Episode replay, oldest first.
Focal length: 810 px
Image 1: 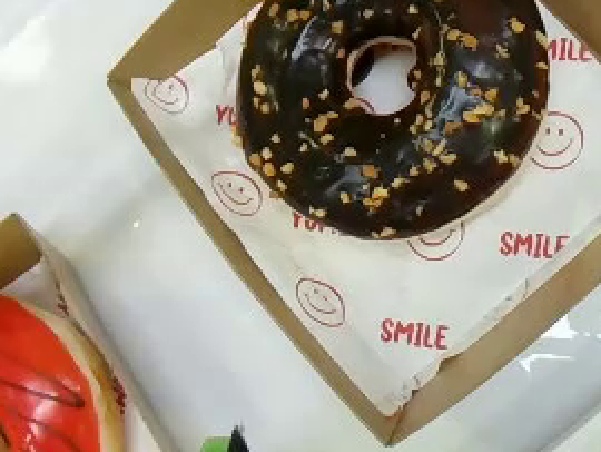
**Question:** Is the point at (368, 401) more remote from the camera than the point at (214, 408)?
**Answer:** No

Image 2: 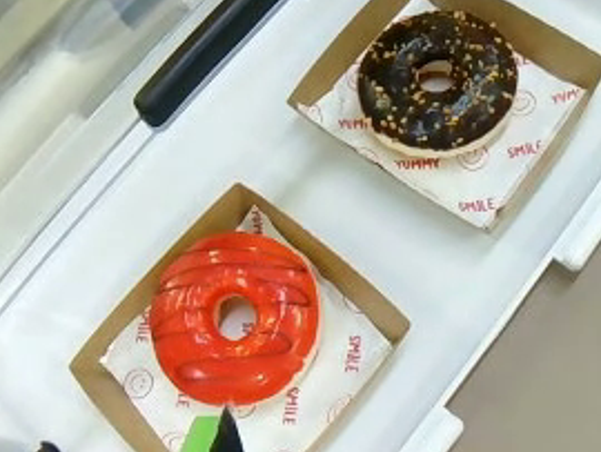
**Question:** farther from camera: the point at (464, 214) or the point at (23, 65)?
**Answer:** The point at (464, 214)

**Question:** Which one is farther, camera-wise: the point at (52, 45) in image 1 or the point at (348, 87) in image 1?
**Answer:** The point at (52, 45) in image 1

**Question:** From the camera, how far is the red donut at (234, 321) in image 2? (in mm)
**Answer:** 441 millimeters

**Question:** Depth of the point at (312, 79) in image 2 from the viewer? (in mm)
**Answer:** 469 millimeters

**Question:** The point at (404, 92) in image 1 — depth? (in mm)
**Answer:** 240 millimeters

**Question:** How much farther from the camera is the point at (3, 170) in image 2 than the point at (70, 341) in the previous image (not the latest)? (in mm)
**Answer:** 69 millimeters

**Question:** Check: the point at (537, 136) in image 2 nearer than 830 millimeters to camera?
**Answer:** Yes

